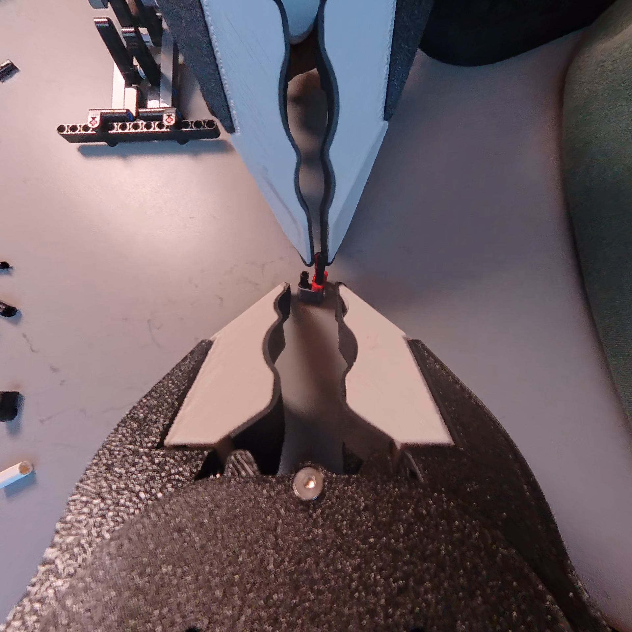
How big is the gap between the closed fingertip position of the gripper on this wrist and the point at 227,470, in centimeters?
10.8

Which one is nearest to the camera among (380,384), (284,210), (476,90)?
(380,384)

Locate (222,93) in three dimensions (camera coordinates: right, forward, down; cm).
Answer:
(-3.4, 9.5, -8.0)

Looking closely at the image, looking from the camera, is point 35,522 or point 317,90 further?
point 317,90

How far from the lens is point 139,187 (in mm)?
173

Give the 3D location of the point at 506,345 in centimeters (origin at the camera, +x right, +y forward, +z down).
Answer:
(10.6, 14.8, 1.7)

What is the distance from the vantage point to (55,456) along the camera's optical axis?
138mm

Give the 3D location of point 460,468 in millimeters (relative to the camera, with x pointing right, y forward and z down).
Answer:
(32, 59, 34)

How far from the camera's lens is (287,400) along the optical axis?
0.144 metres

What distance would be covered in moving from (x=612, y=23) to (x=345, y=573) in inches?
12.35

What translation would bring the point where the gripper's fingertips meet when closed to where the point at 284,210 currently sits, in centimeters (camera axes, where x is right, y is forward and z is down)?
(-1.4, -3.2, -3.4)

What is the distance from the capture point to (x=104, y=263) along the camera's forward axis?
162mm

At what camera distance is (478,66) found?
0.190 meters

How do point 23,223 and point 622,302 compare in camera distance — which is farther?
point 23,223

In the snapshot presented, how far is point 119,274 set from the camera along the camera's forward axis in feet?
0.527

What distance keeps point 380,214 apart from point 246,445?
0.150 meters

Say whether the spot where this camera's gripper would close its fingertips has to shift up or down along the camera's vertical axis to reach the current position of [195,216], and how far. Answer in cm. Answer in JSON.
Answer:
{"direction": "up", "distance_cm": 4.9}

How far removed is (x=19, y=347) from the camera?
15.1 centimetres

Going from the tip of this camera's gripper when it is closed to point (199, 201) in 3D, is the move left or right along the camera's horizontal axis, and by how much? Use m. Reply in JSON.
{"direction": "left", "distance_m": 0.075}

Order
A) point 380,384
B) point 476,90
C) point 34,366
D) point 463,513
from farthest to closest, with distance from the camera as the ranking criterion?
point 476,90 > point 34,366 > point 380,384 > point 463,513

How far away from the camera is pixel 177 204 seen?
170 millimetres

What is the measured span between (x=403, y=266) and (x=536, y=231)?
8.5 centimetres

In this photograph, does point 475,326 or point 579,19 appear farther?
point 579,19

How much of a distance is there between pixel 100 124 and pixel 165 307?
0.127 m

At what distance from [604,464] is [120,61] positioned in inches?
14.20

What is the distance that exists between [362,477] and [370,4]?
139mm

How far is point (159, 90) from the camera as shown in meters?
0.182
